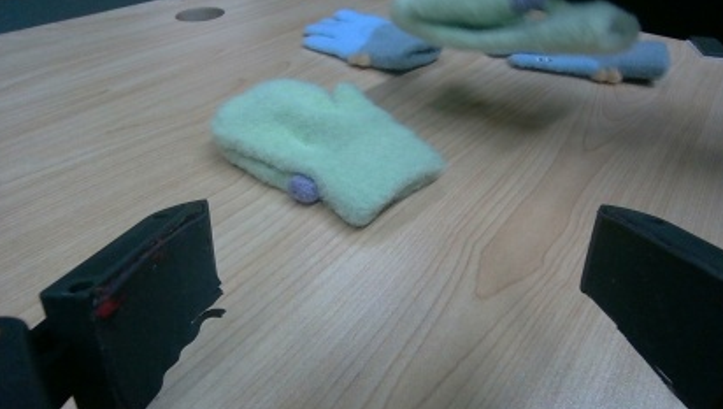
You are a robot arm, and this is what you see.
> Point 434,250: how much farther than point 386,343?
31 millimetres.
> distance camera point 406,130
197 millimetres.
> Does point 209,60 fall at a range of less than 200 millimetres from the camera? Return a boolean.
False
